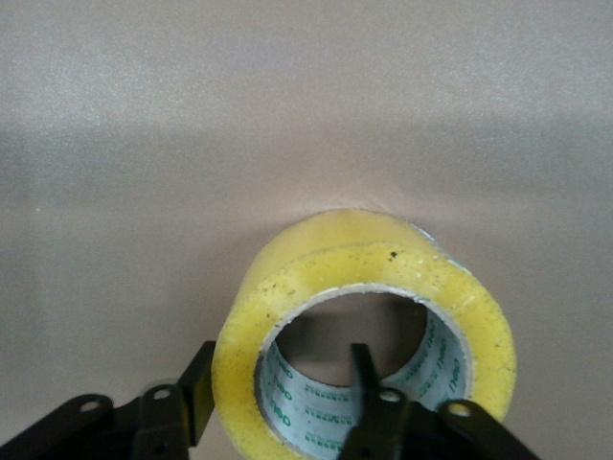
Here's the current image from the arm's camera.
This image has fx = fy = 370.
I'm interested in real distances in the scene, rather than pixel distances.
Going straight from the spot at pixel x=490, y=83 to the spot at pixel x=446, y=222 covers 59 millimetres.
As far as I can tell, the spot at pixel x=172, y=99 is 149 millimetres from the camera.
Of the two, the spot at pixel x=60, y=45 and the spot at pixel x=64, y=283, the farther is the spot at pixel x=64, y=283.
In this image, the depth of the spot at pixel x=445, y=35 is roughly 143 millimetres.
